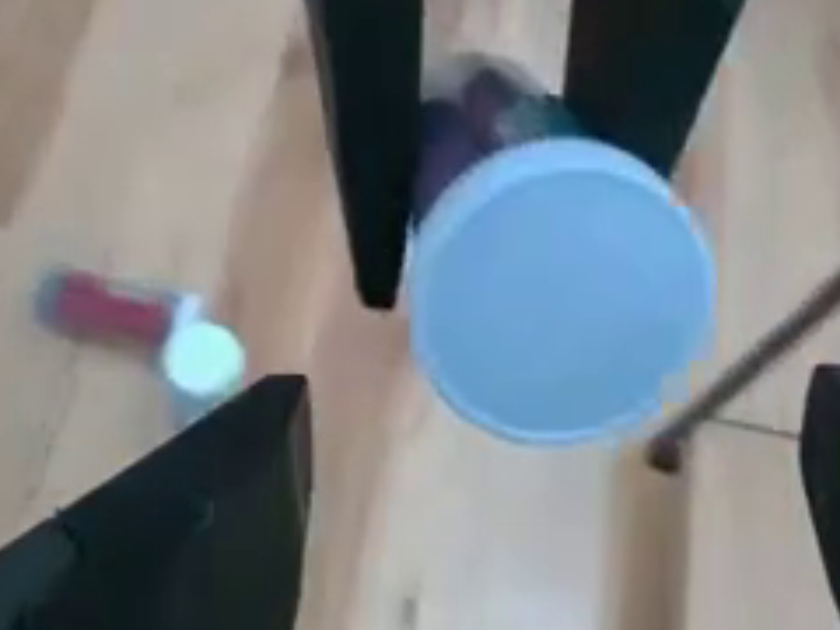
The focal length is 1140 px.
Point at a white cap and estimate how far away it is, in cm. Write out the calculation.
Location: (558, 260)
Opposite edges: (407, 290), (712, 290)
Apparent span = 712 - 407 = 305 px
Real span ≈ 2.7 cm
Depth = focal length * real span / apparent span = 1140 * 2.7 / 305 = 10.1 cm
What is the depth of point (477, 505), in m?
0.45
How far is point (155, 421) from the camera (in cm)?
44.1
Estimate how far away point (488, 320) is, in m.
0.10
